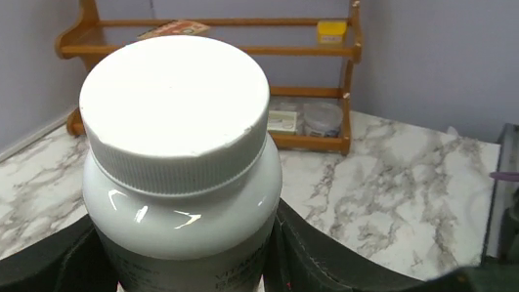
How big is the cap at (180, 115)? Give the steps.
Real size ≈ 3.5 cm
Edge pixels: (82, 115), (266, 115)
Apparent size = 266 - 82 = 184 px
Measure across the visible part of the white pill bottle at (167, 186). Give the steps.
Real size ≈ 4.7 cm
Edge pixels: (83, 189), (280, 183)
Apparent size = sqrt((280 - 83)^2 + (189 - 183)^2) = 197 px
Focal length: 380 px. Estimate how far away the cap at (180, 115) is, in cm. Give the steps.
Distance = focal length * real size / apparent size = 380 * 3.5 / 184 = 7.2 cm
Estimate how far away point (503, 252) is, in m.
0.437
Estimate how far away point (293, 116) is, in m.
0.632
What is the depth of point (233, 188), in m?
0.079
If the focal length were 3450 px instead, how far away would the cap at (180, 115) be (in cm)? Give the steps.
Distance = focal length * real size / apparent size = 3450 * 3.5 / 184 = 65.6 cm
